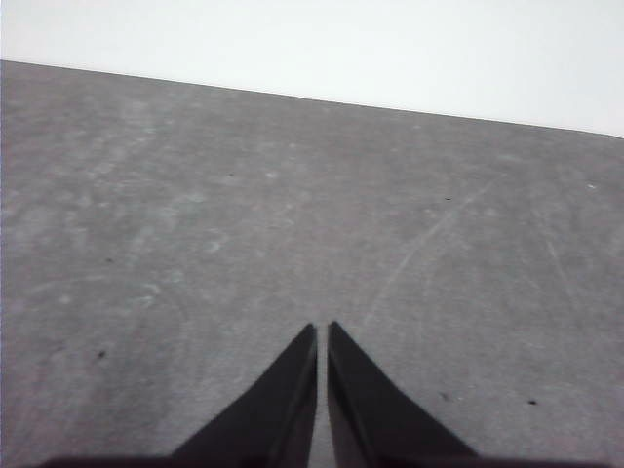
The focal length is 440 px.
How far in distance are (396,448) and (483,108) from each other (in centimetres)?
72.2

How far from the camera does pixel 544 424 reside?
25.1 centimetres

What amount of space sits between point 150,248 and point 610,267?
399 mm

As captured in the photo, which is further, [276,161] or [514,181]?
[514,181]

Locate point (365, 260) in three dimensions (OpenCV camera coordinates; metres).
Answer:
(0.037, 0.023, 0.361)

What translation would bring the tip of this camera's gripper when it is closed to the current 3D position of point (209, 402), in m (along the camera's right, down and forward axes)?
(-0.060, 0.061, 0.112)

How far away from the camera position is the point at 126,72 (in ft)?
2.256

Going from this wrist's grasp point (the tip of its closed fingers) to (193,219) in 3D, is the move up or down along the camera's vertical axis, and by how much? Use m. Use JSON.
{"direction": "up", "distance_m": 0.041}

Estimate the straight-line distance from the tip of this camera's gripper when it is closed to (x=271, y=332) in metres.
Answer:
0.166

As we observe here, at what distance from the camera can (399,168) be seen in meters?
0.524

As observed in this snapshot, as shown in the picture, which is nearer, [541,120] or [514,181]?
[514,181]

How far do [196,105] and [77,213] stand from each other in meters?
0.298

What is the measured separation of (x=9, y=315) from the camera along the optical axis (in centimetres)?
26.4

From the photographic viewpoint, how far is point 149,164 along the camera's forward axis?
45.0 cm

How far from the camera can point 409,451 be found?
2.63 inches

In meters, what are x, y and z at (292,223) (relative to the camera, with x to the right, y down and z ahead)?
(-0.024, -0.008, 0.393)

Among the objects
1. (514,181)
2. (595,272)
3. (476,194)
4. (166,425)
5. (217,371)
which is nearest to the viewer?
(166,425)

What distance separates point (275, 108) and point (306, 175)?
0.699ft

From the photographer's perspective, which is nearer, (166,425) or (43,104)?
(166,425)

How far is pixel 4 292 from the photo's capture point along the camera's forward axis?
27.8 cm

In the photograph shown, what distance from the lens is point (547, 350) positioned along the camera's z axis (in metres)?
0.301

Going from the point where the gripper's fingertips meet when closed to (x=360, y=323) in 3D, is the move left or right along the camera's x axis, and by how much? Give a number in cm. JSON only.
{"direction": "right", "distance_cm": 2.7}

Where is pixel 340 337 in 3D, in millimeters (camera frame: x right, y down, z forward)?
(5, 27, 111)

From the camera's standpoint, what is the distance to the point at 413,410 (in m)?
0.078

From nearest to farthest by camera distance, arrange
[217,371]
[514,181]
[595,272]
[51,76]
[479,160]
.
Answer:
[217,371] → [595,272] → [514,181] → [479,160] → [51,76]

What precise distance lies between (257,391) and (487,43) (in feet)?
2.276

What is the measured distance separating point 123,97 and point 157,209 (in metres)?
0.300
